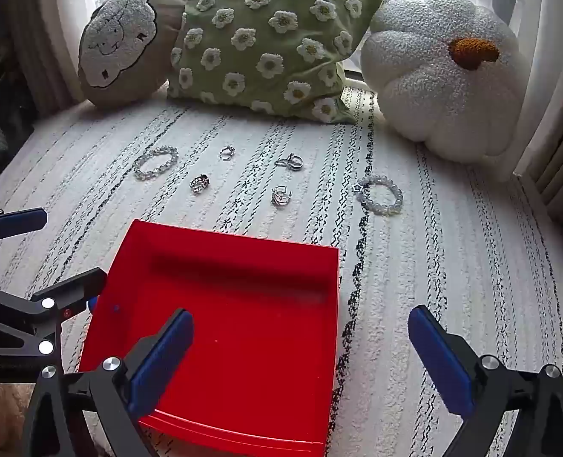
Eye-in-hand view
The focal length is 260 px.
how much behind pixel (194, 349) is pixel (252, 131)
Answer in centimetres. 20.1
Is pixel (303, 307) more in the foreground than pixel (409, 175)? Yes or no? Yes.
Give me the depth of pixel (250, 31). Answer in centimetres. 35.2
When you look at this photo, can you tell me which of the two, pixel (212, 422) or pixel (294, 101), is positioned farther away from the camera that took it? pixel (294, 101)
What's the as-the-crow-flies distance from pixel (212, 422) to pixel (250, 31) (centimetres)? 53.4
